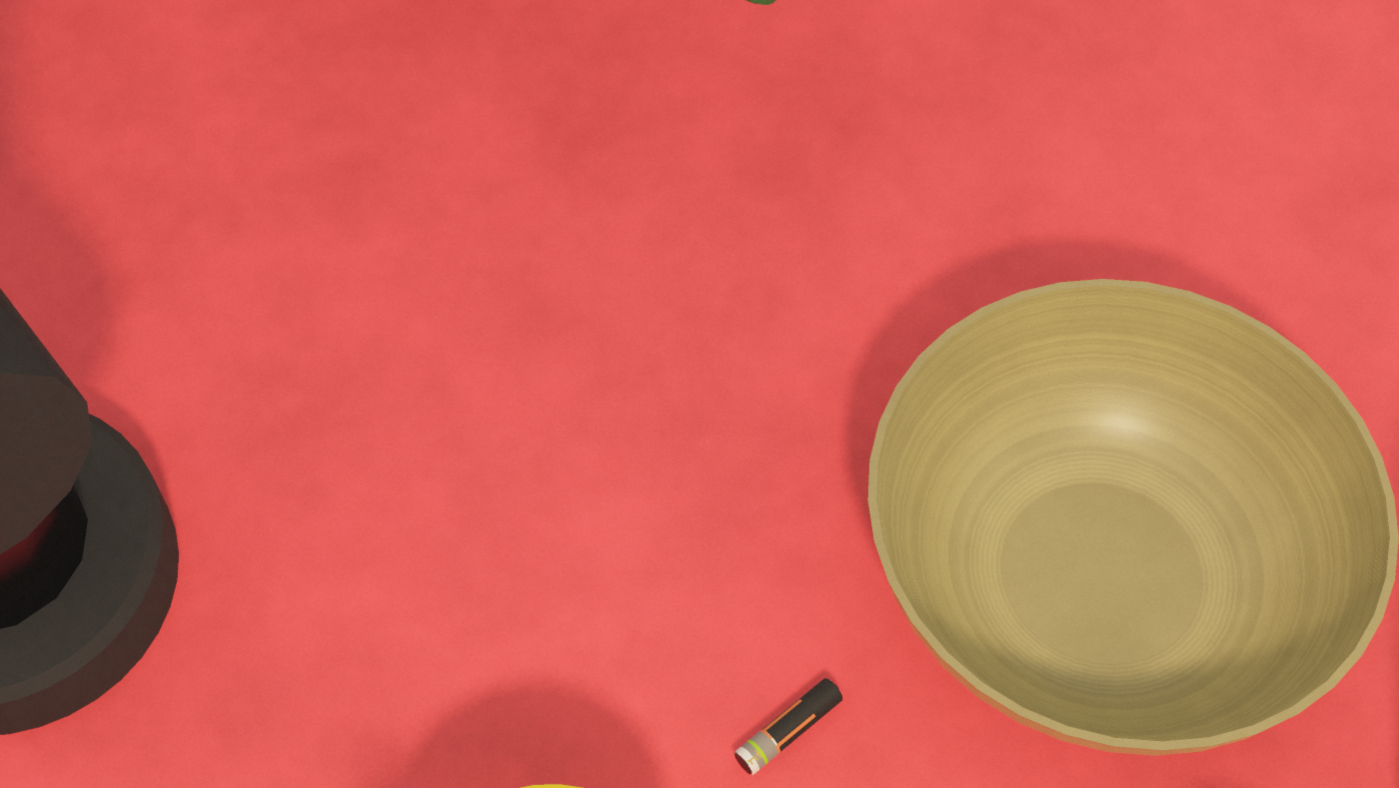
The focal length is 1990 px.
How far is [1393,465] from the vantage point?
77.7 centimetres

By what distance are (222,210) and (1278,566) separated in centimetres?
45.1

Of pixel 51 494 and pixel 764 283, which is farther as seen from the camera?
pixel 764 283

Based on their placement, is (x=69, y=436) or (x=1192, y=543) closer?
(x=69, y=436)

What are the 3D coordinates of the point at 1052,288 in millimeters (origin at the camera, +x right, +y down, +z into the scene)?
(132, -39, 742)

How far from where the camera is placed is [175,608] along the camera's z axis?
29.37 inches

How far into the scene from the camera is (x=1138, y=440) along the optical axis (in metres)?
0.770

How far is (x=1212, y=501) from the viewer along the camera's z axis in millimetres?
760

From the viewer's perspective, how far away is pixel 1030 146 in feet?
2.806

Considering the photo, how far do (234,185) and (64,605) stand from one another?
8.47 inches

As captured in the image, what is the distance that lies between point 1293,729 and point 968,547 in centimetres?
13.4

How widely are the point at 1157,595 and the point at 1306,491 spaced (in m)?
0.067

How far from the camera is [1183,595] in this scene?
74.4 centimetres

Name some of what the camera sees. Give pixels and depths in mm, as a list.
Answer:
- bowl [1132, 516]: 761 mm

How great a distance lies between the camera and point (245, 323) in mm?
810

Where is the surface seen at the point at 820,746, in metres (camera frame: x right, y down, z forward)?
(0.044, 0.127, 0.719)

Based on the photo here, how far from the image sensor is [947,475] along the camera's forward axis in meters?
0.753

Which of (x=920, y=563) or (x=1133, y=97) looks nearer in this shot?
(x=920, y=563)
